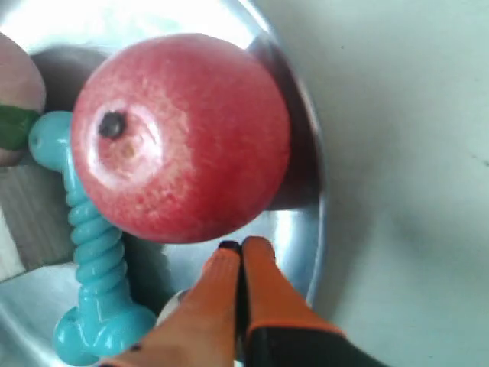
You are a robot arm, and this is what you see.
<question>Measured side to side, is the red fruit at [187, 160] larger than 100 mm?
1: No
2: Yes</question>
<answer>1</answer>
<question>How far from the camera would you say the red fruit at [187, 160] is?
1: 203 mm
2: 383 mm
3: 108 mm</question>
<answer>3</answer>
